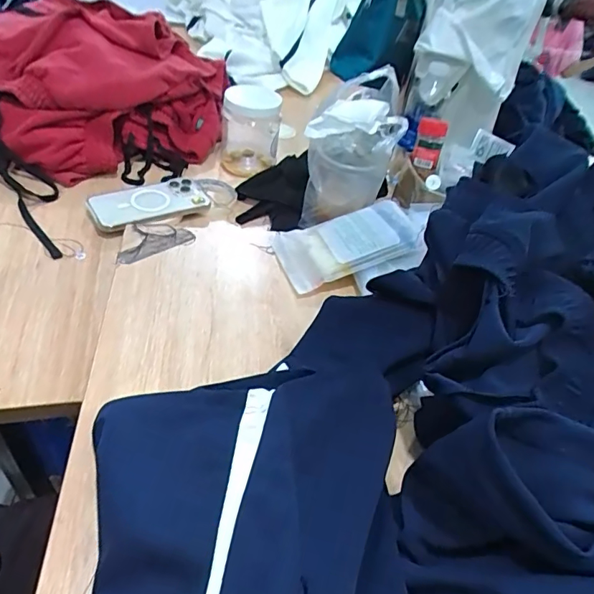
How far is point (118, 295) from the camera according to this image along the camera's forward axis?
52.7cm

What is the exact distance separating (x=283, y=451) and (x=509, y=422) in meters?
0.178

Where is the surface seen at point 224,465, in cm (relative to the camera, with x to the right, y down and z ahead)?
(-5.8, 13.5, 38.6)

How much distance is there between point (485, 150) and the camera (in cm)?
51.1

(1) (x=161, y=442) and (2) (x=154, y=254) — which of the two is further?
(2) (x=154, y=254)

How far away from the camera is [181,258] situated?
58.4cm

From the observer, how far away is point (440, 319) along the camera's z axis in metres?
0.448

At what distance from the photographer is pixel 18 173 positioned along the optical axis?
0.717 metres

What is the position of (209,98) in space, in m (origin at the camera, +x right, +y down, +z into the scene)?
(-0.150, -0.339, 0.828)

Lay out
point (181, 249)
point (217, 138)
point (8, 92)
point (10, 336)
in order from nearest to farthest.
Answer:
point (10, 336), point (181, 249), point (8, 92), point (217, 138)

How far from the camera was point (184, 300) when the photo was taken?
534 mm

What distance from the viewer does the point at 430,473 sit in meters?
0.333

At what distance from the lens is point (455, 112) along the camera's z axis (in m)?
0.866

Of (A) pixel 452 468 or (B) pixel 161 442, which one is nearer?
(A) pixel 452 468

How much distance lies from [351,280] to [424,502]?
291 millimetres

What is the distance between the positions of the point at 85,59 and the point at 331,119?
1.300ft

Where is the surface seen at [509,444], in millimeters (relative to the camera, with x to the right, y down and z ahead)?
(139, 96, 317)

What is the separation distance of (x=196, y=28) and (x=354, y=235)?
0.913 m

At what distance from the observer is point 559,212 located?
467mm

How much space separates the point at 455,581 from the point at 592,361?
0.191 metres

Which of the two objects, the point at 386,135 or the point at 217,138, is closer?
the point at 386,135

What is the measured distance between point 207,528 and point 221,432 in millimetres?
74

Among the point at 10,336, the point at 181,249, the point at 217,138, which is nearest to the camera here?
the point at 10,336
